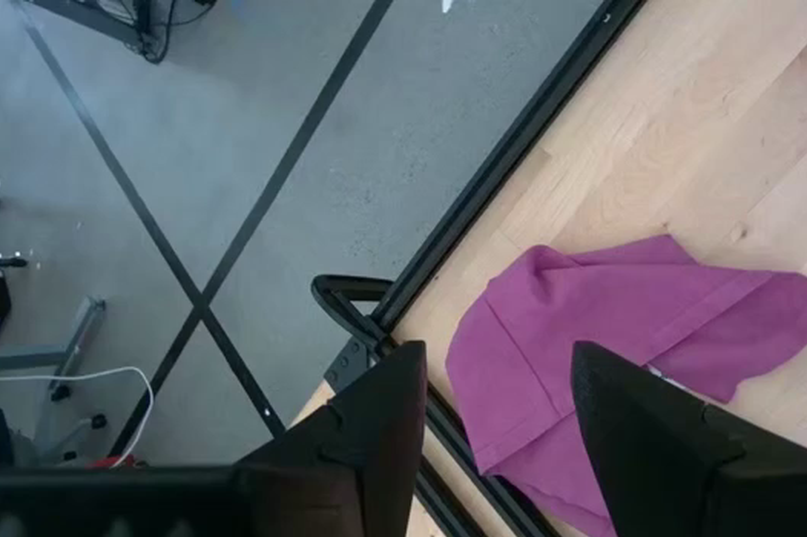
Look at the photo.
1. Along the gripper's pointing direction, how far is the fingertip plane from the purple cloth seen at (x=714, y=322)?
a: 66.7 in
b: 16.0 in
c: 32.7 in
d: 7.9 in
d
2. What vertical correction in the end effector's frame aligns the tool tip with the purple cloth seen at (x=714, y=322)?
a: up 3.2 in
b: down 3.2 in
b
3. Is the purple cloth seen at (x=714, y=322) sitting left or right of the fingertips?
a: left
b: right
b
